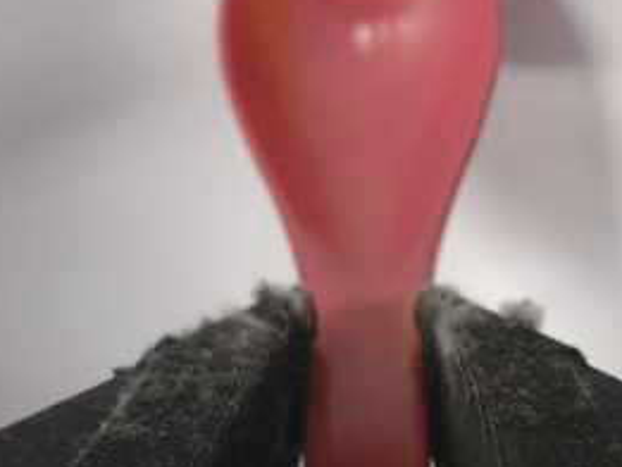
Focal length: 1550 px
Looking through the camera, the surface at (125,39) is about 24 centimeters away.
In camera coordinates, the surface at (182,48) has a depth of 24 centimeters.
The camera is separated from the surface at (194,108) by 24 centimeters.
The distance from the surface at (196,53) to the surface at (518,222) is 6 centimeters.
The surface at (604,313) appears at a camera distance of 23 centimeters.
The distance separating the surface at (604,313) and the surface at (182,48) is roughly 8 centimeters.
